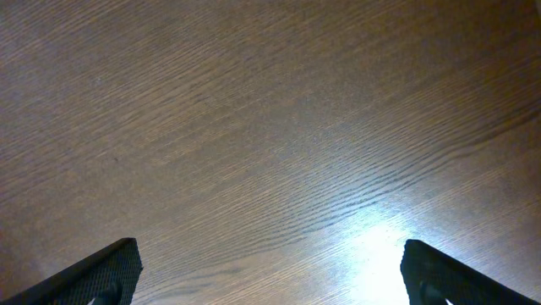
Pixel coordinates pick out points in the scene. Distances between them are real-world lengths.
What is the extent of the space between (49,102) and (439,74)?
1.215 feet

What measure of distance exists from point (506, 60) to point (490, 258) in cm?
21.4

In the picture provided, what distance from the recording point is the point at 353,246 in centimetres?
29.2

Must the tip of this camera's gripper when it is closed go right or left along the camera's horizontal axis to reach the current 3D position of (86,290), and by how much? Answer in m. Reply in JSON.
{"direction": "left", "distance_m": 0.046}

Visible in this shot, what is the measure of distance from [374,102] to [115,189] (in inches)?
10.53

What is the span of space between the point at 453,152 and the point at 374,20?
0.512 feet

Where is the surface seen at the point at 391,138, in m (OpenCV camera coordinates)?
(0.124, -0.013, 0.275)

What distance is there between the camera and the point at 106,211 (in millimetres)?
270

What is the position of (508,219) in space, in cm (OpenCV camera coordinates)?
(26.4, 7.4, 29.9)

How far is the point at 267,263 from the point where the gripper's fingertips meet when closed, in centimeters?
21.2

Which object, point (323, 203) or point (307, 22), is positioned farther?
point (323, 203)

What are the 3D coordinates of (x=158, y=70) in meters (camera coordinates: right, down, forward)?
(-0.100, -0.074, 0.250)

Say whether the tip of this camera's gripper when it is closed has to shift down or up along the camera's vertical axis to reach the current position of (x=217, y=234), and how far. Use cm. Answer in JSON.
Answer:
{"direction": "down", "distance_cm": 5.0}

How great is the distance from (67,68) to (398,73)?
30.8cm

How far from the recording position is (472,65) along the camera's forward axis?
0.268 metres

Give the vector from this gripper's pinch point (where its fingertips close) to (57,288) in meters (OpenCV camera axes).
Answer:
(-0.047, -0.004, -0.034)

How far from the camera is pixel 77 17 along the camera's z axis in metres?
0.239

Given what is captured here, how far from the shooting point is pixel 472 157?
28.4cm

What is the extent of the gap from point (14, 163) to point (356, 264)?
35.5 cm

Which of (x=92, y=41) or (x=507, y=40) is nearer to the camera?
(x=92, y=41)

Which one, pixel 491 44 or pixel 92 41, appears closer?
pixel 92 41

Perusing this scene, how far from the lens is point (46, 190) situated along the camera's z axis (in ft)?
0.861

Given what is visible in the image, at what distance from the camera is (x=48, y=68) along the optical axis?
9.61 inches

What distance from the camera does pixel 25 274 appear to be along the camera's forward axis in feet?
0.905

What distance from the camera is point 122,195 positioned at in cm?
26.8
